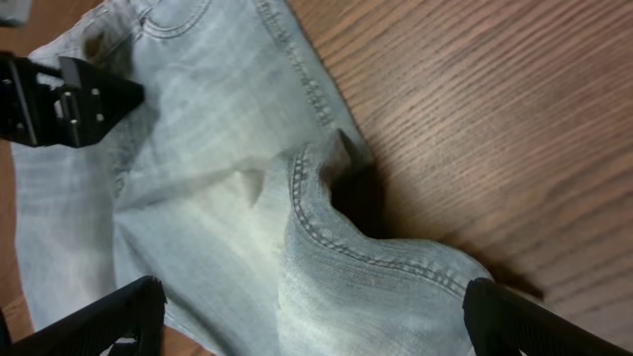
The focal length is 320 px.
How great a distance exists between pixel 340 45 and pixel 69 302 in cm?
42.5

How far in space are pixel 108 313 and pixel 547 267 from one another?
20.6cm

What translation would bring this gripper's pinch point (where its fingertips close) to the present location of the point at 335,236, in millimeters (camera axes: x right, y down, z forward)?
(13, -1, 87)

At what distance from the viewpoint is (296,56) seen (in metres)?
0.242

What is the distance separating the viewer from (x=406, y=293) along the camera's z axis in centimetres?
17.1

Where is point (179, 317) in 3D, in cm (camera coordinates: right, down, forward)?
(-11.9, 12.5, 28.3)

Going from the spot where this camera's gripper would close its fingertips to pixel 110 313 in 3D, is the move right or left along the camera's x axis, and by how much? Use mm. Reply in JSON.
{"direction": "left", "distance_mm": 45}

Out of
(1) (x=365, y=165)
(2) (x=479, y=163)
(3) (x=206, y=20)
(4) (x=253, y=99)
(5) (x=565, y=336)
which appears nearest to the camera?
(5) (x=565, y=336)

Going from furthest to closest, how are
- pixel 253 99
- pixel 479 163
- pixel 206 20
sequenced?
pixel 206 20, pixel 253 99, pixel 479 163

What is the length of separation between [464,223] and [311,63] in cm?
15.2

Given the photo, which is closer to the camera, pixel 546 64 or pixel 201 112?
pixel 546 64

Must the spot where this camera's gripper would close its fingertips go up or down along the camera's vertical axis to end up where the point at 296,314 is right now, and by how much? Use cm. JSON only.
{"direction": "down", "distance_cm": 4.8}

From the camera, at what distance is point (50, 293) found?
40.0cm

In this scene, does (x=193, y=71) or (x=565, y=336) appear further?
(x=193, y=71)

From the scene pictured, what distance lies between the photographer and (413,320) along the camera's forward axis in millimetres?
172

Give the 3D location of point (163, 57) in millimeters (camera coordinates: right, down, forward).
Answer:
(-143, -113, 304)

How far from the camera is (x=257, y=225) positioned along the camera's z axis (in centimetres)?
25.3

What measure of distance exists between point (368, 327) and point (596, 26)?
0.659ft

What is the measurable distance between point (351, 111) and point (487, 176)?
96 millimetres

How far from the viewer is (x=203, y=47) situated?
0.927 ft

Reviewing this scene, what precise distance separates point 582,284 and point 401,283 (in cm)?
9.7

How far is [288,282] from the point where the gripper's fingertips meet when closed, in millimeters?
99

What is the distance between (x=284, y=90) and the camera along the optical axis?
24.7 cm

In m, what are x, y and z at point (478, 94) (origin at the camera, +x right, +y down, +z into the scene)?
(0.098, -0.049, 0.190)

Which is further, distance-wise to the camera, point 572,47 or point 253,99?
point 253,99

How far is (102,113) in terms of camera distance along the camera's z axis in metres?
0.264

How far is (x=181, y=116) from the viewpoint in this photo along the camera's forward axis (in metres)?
0.295
